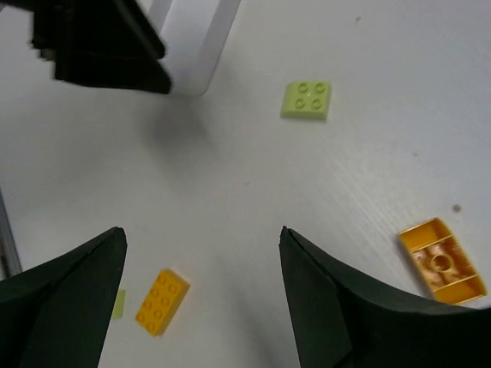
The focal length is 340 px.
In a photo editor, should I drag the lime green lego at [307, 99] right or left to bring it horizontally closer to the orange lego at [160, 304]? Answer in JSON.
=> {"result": "left"}
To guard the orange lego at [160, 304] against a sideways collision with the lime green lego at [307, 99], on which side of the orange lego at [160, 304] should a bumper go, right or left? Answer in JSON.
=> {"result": "right"}
